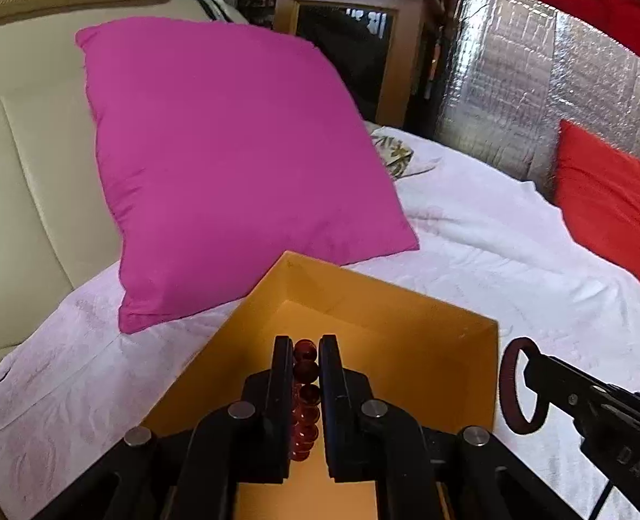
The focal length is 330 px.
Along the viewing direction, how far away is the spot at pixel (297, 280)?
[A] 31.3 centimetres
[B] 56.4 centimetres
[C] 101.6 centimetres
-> A
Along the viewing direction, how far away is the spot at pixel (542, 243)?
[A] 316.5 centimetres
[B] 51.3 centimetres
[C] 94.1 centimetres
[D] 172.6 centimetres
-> B
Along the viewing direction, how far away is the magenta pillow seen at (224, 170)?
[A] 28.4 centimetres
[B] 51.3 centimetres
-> A
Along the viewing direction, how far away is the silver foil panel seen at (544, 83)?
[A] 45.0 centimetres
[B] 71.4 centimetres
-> B
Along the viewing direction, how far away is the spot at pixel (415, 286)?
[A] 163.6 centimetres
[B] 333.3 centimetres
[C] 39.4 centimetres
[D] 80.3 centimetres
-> C
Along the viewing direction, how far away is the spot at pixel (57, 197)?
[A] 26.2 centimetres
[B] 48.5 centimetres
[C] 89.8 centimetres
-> A
